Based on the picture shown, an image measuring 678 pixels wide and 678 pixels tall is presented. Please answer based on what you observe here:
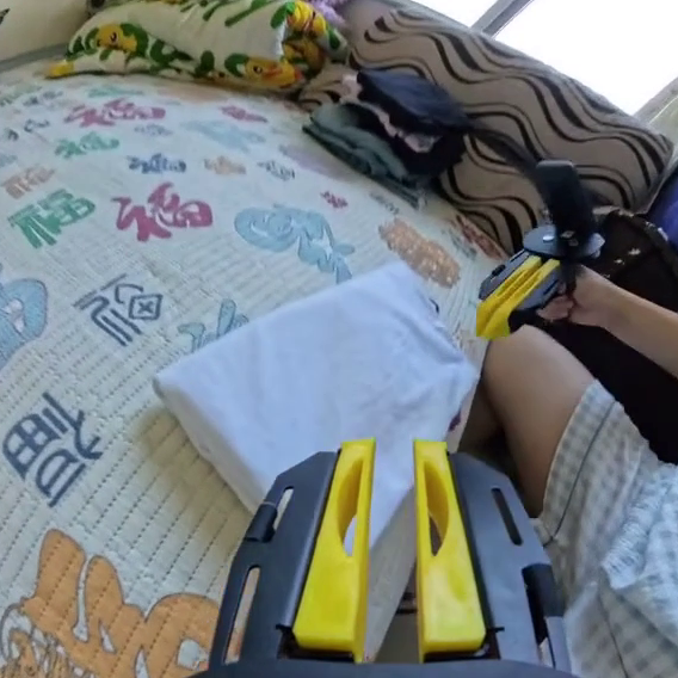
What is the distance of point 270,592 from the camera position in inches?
2.31

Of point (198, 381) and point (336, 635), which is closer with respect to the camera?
point (336, 635)

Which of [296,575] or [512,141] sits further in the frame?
[512,141]

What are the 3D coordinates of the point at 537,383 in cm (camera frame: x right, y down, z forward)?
(29.1, 5.4, 43.6)

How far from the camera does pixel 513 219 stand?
940 millimetres

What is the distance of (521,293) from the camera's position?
284mm

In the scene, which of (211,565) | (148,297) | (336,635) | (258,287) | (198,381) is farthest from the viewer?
(258,287)

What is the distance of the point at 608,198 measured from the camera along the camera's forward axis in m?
0.792

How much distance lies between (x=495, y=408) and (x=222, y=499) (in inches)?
16.82

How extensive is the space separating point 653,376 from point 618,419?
486mm

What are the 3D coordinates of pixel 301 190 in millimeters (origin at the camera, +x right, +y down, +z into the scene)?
(-69, -258, 570)

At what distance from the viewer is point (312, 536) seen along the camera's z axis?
2.88 inches

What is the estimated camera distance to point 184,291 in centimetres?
31.8

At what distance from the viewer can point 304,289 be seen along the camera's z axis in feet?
1.281

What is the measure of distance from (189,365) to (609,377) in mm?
871

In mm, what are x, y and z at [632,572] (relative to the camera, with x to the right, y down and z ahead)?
(246, 181, 160)

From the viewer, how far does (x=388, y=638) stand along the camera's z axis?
19.3 centimetres

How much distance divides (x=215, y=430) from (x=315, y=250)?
0.301 meters

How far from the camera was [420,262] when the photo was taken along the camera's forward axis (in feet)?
1.920

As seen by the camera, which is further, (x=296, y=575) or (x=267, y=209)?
(x=267, y=209)

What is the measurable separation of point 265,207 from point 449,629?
0.518m

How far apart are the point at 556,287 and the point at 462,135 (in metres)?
0.886

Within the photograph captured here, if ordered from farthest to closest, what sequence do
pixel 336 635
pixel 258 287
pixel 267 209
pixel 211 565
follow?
pixel 267 209
pixel 258 287
pixel 211 565
pixel 336 635
